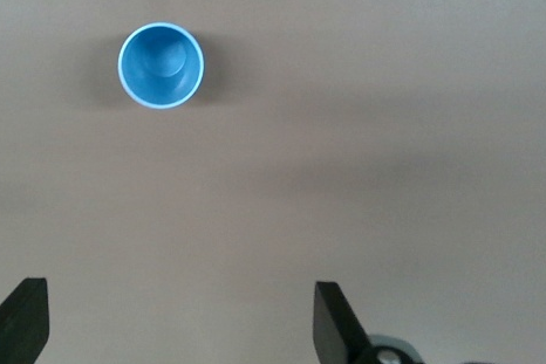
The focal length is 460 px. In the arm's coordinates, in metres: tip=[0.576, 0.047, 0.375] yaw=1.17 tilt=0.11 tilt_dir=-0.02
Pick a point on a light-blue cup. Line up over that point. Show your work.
Light-blue cup: pixel (161, 59)
Where the gripper would land: (189, 106)
Gap right in the image ≈ -0.030 m
Gap up in the image ≈ 0.057 m
Image right, in the arm's axes = (cos(yaw), sin(yaw)) = (cos(1.17), sin(1.17)) = (0.390, 0.921)
Image up, in the arm's axes = (-sin(yaw), cos(yaw)) = (-0.921, 0.390)
Move = gap right · image right + gap up · image up = -0.030 · (0.390, 0.921) + 0.057 · (-0.921, 0.390) = (-0.064, -0.005) m
New position = tip + move = (0.576, 0.047) + (-0.064, -0.005) = (0.512, 0.042) m
Length of the move = √((-0.064)² + (-0.005)²) = 0.064 m
Lined up to begin with (within 0.02 m)? 0.064 ≥ 0.02, so no
